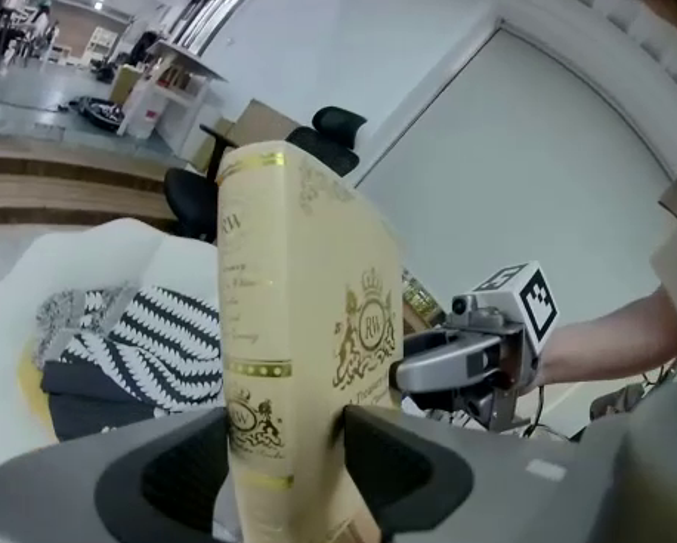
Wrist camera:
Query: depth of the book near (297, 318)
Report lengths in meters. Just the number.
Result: 0.081
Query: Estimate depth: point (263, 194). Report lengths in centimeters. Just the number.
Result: 8.0
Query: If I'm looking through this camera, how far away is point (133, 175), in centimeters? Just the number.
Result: 99.8
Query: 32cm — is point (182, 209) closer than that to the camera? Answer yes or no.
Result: no
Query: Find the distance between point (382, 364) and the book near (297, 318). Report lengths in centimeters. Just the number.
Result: 7.3
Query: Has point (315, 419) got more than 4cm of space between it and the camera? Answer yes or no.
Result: yes
